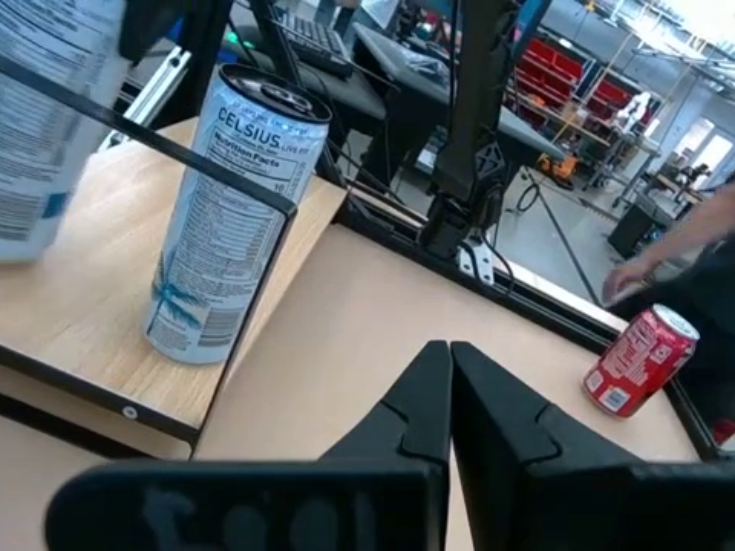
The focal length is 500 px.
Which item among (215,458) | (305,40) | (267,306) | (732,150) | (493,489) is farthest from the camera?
(732,150)

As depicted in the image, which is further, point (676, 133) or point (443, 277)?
point (676, 133)

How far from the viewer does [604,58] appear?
4.13 metres

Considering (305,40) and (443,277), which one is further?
(305,40)

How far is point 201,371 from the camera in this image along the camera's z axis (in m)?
0.28

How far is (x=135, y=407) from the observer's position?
0.25 metres

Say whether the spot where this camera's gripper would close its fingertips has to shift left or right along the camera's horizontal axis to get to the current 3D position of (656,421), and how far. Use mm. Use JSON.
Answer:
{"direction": "right", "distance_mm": 327}

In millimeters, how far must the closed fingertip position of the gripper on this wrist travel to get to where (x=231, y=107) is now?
159

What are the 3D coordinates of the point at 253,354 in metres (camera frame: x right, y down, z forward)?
(-0.085, 0.060, 0.382)

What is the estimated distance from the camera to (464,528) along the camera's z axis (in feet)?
1.07

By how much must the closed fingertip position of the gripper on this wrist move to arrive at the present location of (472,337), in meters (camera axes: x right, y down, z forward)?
(0.099, 0.050, 0.438)

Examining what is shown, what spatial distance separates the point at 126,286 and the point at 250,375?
0.10 meters

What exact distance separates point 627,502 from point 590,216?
5.04 m

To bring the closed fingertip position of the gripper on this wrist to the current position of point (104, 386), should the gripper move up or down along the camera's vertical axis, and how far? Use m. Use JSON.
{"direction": "down", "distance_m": 0.035}

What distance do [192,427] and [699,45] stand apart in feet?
16.61

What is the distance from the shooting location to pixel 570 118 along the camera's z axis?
14.248 ft

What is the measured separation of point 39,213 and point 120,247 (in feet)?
0.25

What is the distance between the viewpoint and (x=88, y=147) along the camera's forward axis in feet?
0.85

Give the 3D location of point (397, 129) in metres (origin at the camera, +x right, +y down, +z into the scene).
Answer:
(0.064, -0.304, 1.039)

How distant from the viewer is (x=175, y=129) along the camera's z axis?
55.0 cm

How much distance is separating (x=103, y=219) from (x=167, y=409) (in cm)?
17.2

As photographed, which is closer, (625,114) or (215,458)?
(215,458)

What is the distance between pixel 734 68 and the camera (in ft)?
12.81

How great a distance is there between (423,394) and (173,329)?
0.705 ft

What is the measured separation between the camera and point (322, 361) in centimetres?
40.7

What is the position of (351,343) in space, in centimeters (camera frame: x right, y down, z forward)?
(-1.3, 6.0, 44.3)

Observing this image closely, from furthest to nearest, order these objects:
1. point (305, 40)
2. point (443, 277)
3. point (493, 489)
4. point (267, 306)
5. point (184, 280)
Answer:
point (305, 40), point (443, 277), point (267, 306), point (184, 280), point (493, 489)
